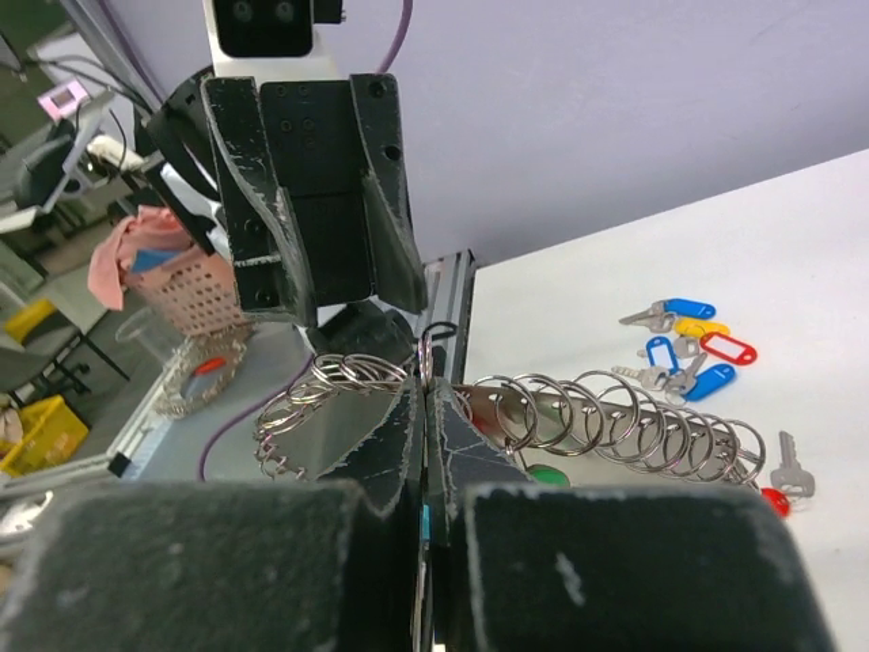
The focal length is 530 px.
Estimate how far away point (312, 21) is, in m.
0.23
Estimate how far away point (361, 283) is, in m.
0.25
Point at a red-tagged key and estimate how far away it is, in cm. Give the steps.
Position in the image: (725, 347)
Endpoints: (702, 337), (754, 360)
Apparent size = √((754 − 702)² + (360 − 337)²) = 57 px
Actual size ≈ 4.7 cm
Distance from the camera = focal length × actual size ÷ apparent size = 530 × 4.7 ÷ 57 = 43.7 cm
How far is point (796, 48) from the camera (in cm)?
56.9
